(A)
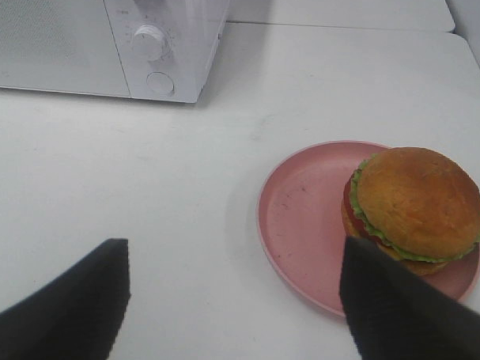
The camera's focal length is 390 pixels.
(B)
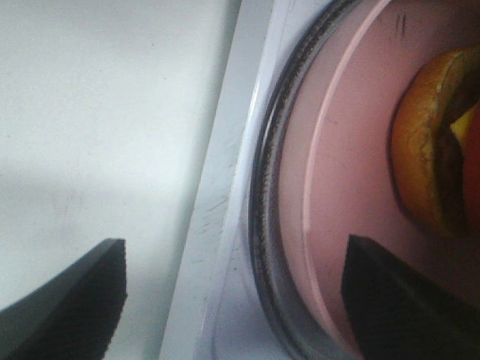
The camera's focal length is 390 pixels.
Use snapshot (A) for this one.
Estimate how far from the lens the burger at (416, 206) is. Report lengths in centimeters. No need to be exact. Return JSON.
{"value_cm": 32}
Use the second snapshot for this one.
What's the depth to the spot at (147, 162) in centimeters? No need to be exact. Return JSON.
{"value_cm": 20}
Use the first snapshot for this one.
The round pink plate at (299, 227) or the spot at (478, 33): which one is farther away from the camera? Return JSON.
{"value": "spot at (478, 33)"}
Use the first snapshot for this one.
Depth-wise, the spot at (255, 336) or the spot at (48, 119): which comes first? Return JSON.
{"value": "spot at (255, 336)"}
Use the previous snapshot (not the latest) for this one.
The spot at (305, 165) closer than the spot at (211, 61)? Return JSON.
{"value": true}
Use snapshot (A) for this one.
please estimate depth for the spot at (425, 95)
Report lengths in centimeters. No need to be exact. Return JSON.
{"value_cm": 55}
